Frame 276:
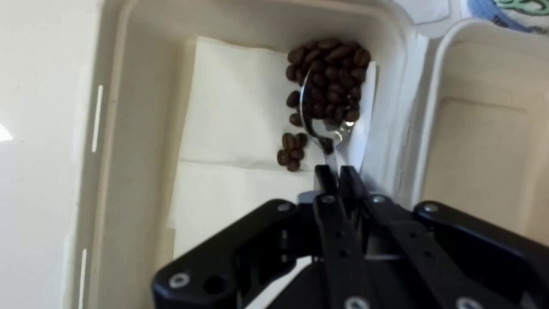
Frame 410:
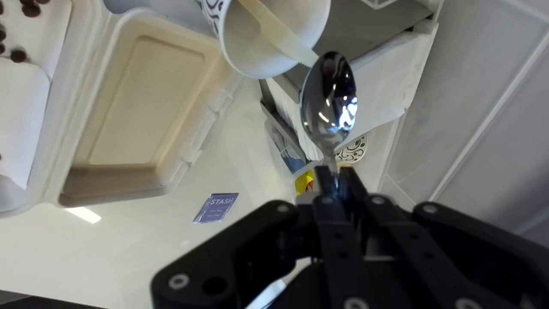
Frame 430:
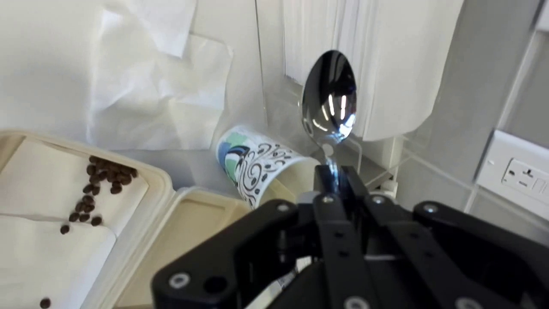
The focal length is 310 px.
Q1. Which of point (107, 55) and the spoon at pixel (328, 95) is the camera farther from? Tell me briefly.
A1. My answer is point (107, 55).

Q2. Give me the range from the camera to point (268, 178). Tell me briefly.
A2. 0.288 m or so.

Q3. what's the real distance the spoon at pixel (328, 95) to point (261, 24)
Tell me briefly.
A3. I'd say 0.189 m.

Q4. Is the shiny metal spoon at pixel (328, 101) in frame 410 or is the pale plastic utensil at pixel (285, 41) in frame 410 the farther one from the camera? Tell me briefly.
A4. The more distant is the pale plastic utensil.

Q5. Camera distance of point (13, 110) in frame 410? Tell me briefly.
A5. The depth is 0.269 m.

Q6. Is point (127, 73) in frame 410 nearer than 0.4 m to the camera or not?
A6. yes

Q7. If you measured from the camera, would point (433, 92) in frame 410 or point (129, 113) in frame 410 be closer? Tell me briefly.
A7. The nearer one is point (129, 113) in frame 410.

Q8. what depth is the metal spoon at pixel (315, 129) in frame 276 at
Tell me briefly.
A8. Estimated at 0.190 m.

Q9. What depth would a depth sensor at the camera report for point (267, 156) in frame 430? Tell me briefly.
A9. It's 0.309 m away.

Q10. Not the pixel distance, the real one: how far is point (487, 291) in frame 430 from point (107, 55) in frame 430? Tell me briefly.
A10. Just about 0.292 m.

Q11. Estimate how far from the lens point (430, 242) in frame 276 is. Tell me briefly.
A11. It's about 0.094 m away.

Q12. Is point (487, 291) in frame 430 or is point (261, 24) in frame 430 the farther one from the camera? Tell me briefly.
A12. The more distant is point (261, 24) in frame 430.

